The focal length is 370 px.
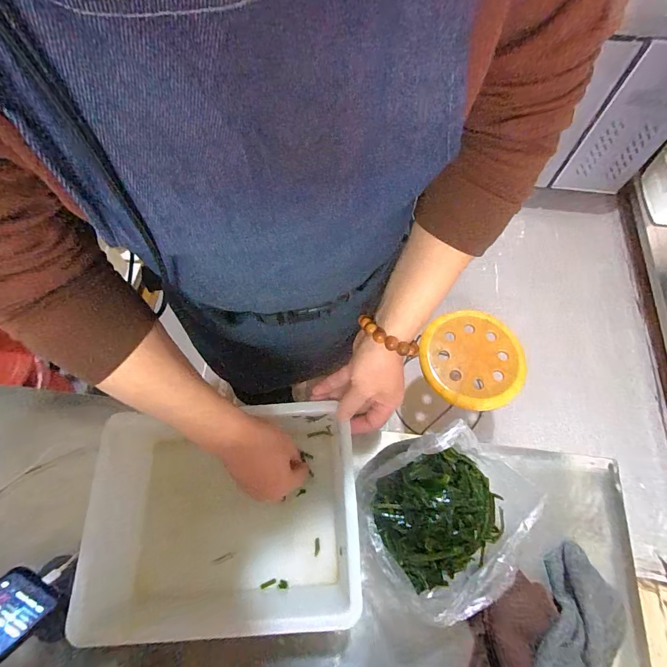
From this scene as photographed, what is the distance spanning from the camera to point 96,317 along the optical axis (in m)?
0.325

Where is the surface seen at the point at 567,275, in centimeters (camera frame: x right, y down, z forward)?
(113.4, -28.1, 177.3)

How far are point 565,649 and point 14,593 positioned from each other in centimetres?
61.1

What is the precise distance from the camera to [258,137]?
21.1cm

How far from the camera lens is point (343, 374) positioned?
0.485 meters

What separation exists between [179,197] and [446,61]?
177mm

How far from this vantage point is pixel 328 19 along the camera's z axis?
0.169 m

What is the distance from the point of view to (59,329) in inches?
12.05

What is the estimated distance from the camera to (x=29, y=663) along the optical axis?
424mm

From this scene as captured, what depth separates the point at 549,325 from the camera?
1694mm

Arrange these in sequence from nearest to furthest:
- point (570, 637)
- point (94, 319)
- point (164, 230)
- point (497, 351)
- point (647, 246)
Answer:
point (164, 230), point (94, 319), point (570, 637), point (497, 351), point (647, 246)

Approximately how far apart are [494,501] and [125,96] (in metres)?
0.539

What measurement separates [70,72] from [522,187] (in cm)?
33.3

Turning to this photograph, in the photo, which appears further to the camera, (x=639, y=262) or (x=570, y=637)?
(x=639, y=262)

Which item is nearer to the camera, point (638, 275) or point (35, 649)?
point (35, 649)

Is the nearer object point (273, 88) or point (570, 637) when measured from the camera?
point (273, 88)

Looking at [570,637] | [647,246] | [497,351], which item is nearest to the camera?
[570,637]

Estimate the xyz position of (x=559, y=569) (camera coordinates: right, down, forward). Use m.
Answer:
(0.289, 0.302, 0.467)

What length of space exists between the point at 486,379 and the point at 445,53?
88.5 cm

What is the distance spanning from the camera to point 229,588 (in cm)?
47.1

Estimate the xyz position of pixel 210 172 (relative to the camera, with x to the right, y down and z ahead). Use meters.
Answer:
(-0.075, -0.098, 0.224)

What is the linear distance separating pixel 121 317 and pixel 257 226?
175 millimetres

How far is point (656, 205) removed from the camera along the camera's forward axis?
1.470 metres
